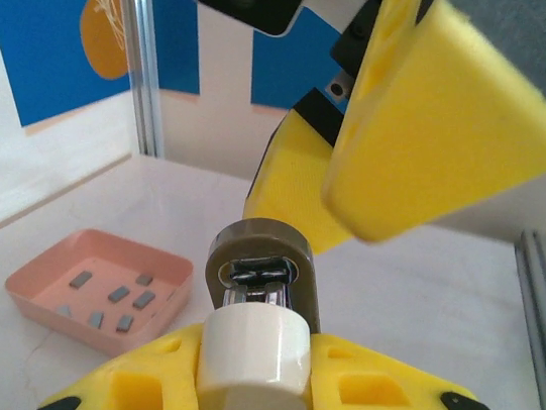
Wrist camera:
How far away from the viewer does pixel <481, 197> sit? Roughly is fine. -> 0.07 meters
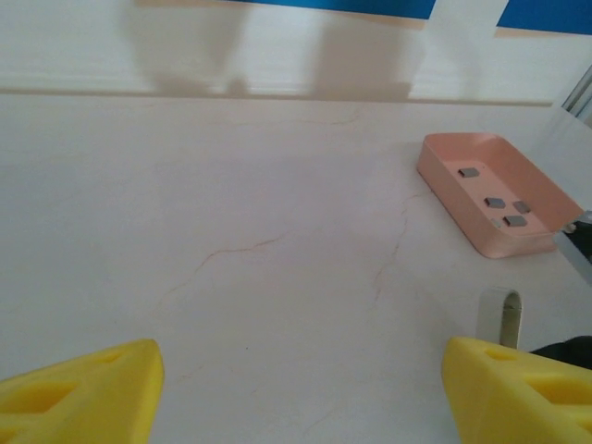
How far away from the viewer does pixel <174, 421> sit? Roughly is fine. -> 0.24 meters
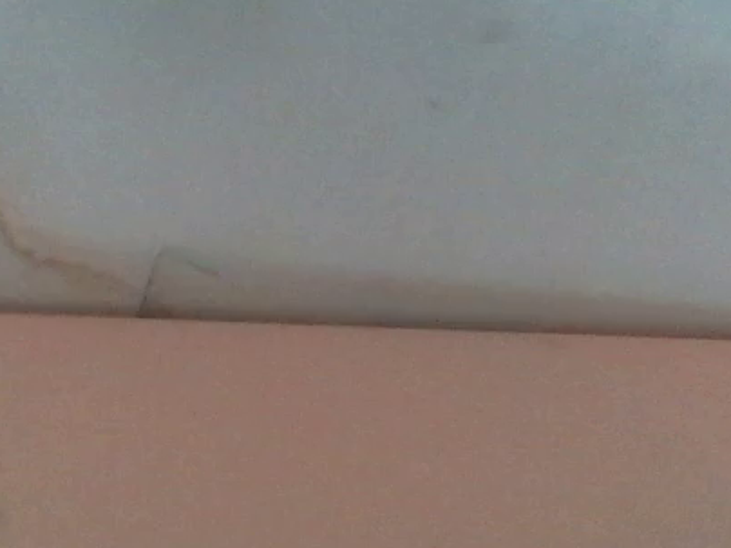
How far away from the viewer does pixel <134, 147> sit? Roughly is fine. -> 0.05 meters
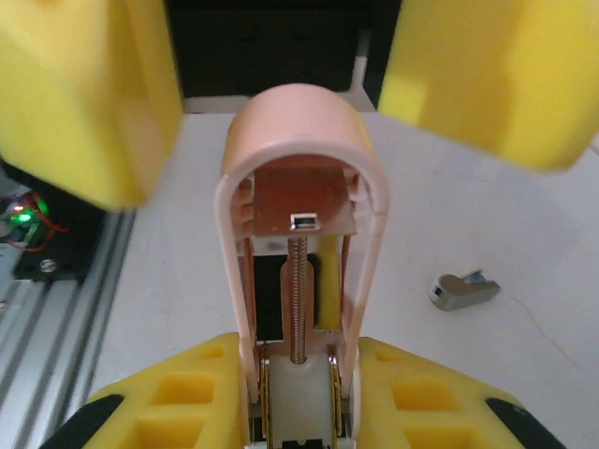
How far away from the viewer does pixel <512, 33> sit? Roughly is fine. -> 0.04 meters
